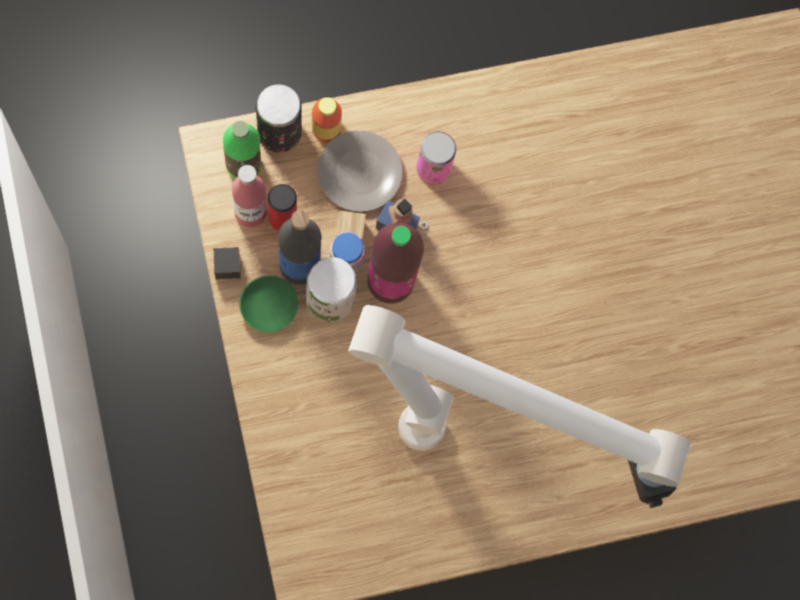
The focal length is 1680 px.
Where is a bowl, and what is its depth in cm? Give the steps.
Position in the image: (268, 303)
Edge pixels: (239, 303), (297, 303)
Span in the image = 297 - 239 = 58 px
Physical span: about 10.6 cm
Depth = focal length * physical span / span in the image = 1680 * 10.6 / 58 = 307.0 cm
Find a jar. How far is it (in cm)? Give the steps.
Position in the image: (279, 118)
Edge pixels: (256, 119), (301, 119)
Span in the image = 301 - 256 = 45 px
Physical span: about 8.1 cm
Depth = focal length * physical span / span in the image = 1680 * 8.1 / 45 = 302.4 cm
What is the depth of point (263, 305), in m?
3.088
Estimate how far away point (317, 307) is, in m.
3.007
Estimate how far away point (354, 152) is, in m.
3.169
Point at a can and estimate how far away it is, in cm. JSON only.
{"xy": [281, 205], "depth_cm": 300.0}
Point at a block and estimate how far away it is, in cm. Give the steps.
Position in the image: (227, 263)
Edge pixels: (226, 248), (227, 278)
Span in the image = sqrt((227 - 226)^2 + (278 - 248)^2) = 30 px
Physical span: about 5.5 cm
Depth = focal length * physical span / span in the image = 1680 * 5.5 / 30 = 308.0 cm
